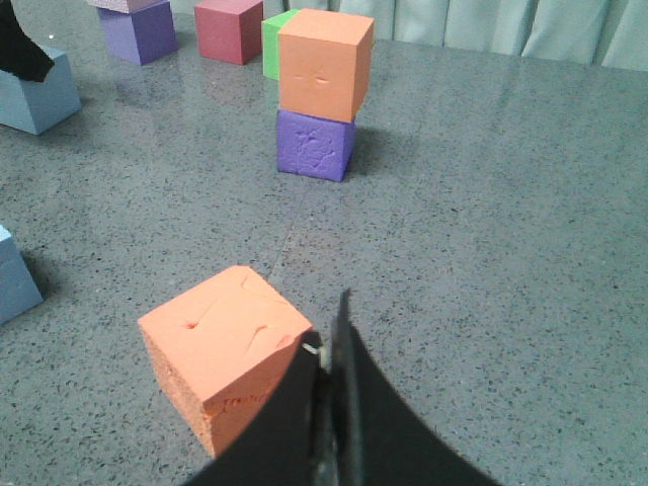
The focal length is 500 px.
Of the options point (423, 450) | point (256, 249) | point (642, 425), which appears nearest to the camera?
point (423, 450)

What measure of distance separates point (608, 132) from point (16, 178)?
1.852 ft

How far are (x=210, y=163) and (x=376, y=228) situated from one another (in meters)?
0.166

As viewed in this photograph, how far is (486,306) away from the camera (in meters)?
0.336

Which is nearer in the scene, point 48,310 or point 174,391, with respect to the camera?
point 174,391

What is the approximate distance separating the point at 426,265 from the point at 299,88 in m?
0.168

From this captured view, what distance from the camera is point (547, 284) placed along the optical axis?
0.354 meters

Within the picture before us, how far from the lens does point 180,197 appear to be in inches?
16.19

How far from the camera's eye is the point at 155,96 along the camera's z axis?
1.778ft

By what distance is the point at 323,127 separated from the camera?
40.5 cm

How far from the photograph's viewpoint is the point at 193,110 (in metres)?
0.522

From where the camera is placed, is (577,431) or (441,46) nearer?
(577,431)

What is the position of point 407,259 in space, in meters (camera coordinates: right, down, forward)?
(0.064, 0.021, 0.367)

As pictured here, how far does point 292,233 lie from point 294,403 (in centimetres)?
30.4

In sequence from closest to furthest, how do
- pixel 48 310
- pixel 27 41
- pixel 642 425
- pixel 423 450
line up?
pixel 423 450, pixel 642 425, pixel 48 310, pixel 27 41

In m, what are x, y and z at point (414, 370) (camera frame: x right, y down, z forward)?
(0.056, 0.082, 0.297)

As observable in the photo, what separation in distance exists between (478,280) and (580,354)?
0.077 m

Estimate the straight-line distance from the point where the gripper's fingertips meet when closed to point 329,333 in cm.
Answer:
19.4

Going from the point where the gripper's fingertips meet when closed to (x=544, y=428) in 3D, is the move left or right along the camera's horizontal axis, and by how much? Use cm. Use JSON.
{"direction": "right", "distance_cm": 11.8}

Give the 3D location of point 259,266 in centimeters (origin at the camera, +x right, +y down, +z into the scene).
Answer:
(-4.4, 2.5, 35.6)

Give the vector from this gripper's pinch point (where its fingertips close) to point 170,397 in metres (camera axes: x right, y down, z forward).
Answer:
(-0.085, 0.058, 0.156)

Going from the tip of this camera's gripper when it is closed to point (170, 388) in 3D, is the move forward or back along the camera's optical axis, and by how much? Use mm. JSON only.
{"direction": "forward", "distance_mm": 143}

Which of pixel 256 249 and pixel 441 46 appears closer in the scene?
pixel 256 249

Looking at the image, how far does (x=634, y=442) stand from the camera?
268mm

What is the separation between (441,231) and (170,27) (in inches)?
17.19

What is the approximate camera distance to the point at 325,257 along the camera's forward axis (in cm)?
36.6

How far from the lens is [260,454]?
0.069 m
